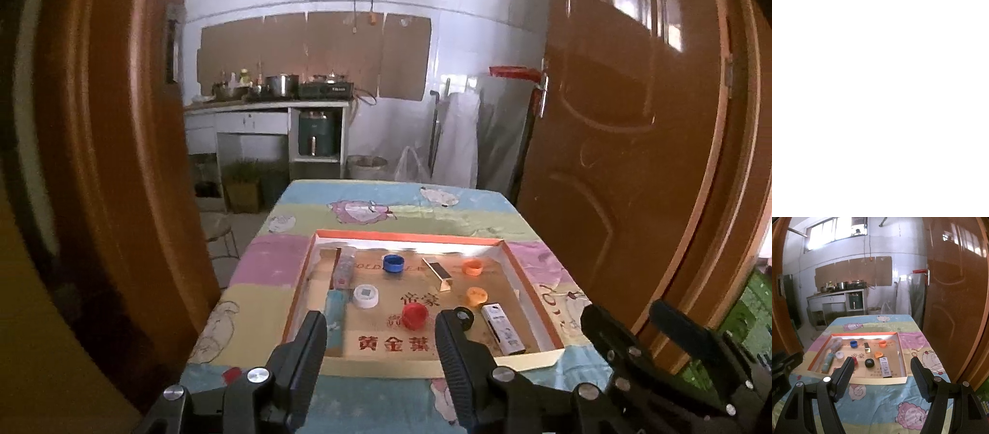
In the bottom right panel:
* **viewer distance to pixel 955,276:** 47.1 centimeters.
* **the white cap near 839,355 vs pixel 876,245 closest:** The white cap near 839,355.
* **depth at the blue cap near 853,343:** 41.2 centimeters.
